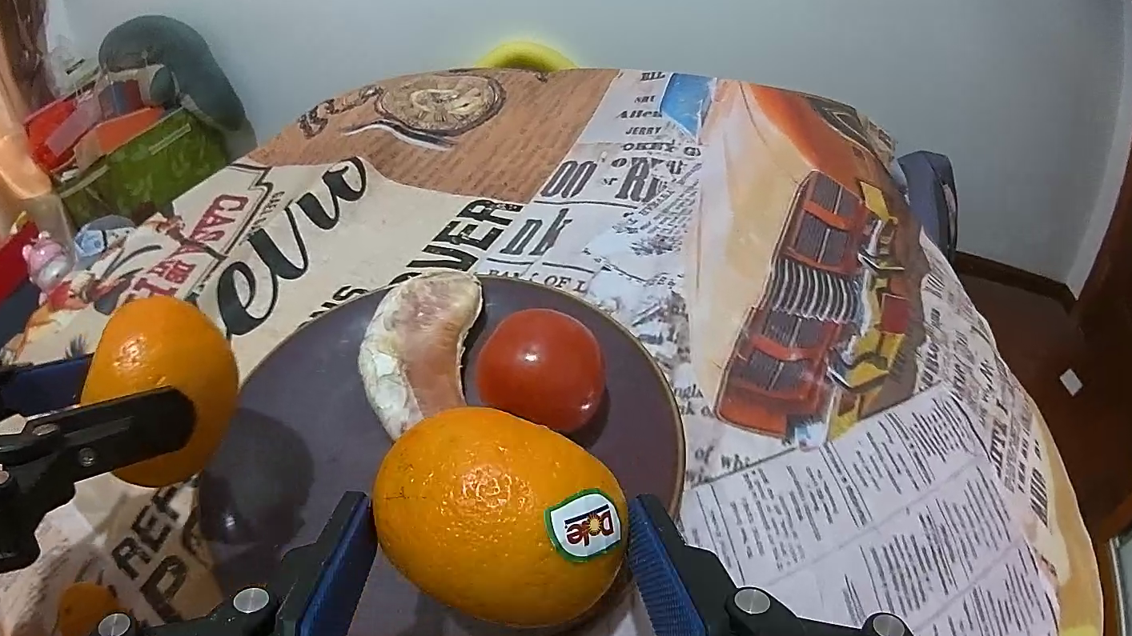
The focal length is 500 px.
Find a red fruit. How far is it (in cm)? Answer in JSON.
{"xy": [540, 367], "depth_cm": 17.1}
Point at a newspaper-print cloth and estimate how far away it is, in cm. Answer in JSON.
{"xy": [869, 461], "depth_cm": 16.3}
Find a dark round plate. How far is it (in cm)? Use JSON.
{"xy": [304, 435], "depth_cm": 20.9}
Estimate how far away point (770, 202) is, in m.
0.278
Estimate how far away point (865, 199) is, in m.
0.287
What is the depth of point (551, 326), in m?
0.176
